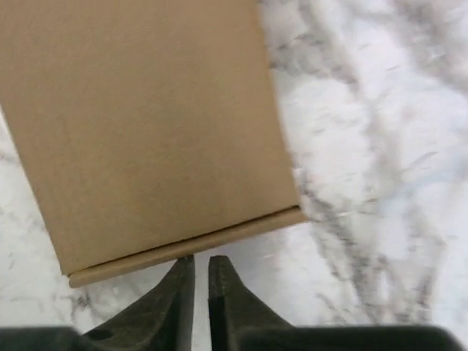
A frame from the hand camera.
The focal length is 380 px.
how far ahead along the gripper direction is the plain brown cardboard paper box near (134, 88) Answer: About 3.1 cm
Left or right of the claw is the plain brown cardboard paper box? Answer: Left
